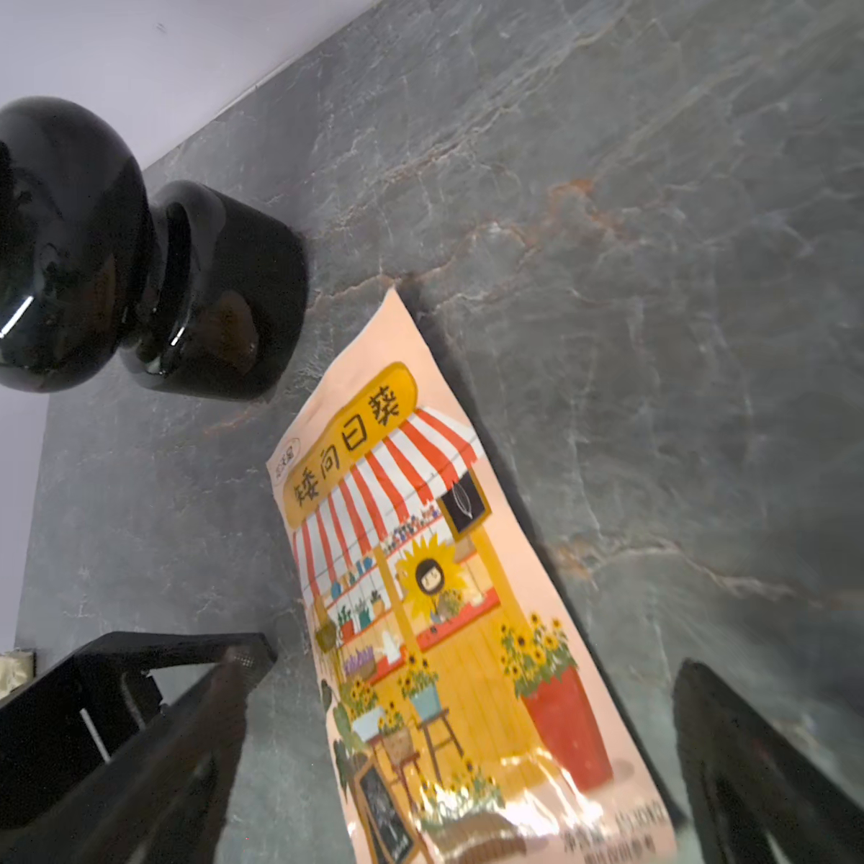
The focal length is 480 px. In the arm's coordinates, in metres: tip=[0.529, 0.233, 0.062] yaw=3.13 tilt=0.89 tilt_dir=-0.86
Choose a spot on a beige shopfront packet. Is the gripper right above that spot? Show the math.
Beige shopfront packet: pixel (486, 760)
Where the gripper would land: (562, 648)
Offset right in the picture ≈ -0.026 m
Offset up in the picture ≈ -0.033 m
Picture right, in the arm's axes = (cos(yaw), sin(yaw)) = (cos(3.13), sin(3.13)) = (-1.000, 0.012)
Picture up, in the arm's axes = (-sin(yaw), cos(yaw)) = (-0.012, -1.000)
Move = offset right × picture right + offset up × picture up = -0.026 × (-1.000, 0.012) + (-0.033) × (-0.012, -1.000) = (0.026, 0.033) m
Goal = tip + move = (0.529, 0.233) + (0.026, 0.033) = (0.555, 0.266) m
Length of the move = √(0.026² + 0.033²) = 0.042 m
Lined up (within 0.02 m)? 0.042 ≥ 0.02, so no
